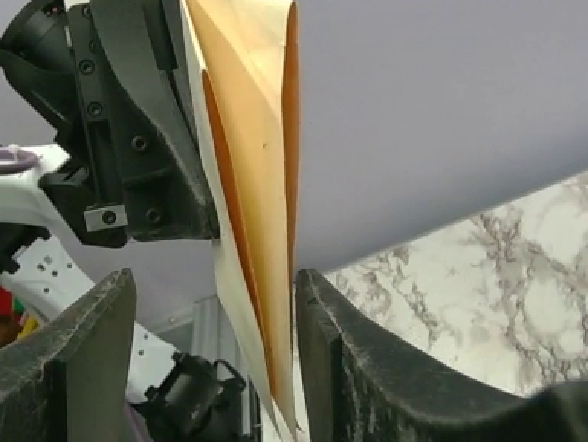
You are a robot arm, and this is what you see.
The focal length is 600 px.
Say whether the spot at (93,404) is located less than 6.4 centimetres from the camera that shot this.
no
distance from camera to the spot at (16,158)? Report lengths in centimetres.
I'd estimate 44.5 centimetres.
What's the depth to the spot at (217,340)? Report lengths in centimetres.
Approximately 87.3 centimetres.
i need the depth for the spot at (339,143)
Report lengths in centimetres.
About 83.2 centimetres from the camera.
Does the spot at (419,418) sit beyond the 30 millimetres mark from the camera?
yes
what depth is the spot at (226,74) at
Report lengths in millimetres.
123 millimetres from the camera.
